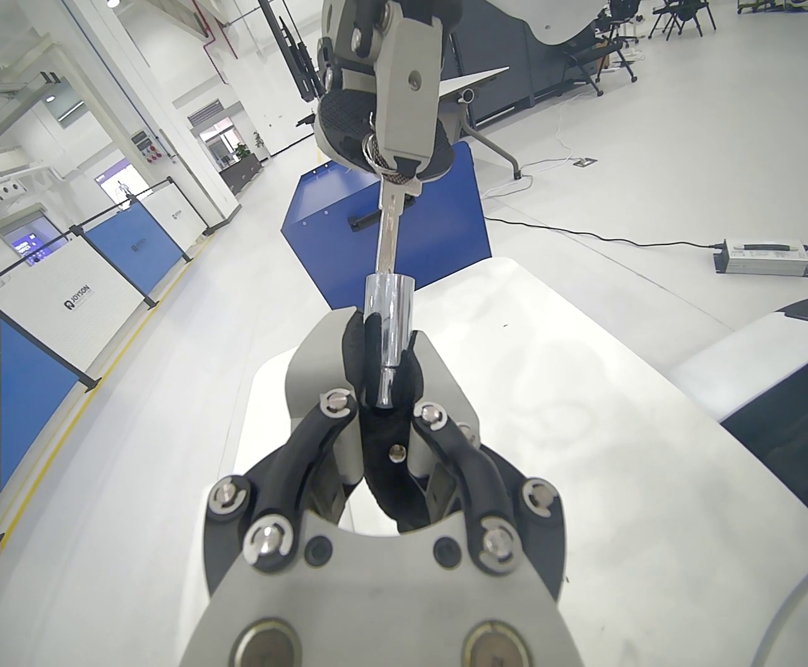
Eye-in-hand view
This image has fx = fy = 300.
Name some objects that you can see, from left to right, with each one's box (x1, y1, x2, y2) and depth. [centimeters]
- white partition panel: [0, 238, 143, 371], 278.3 cm
- blue partition panel: [86, 203, 181, 294], 383.4 cm
- white partition panel: [141, 184, 205, 251], 488.5 cm
- blue partition panel: [282, 141, 491, 309], 65.3 cm
- black office chair: [561, 27, 637, 97], 299.0 cm

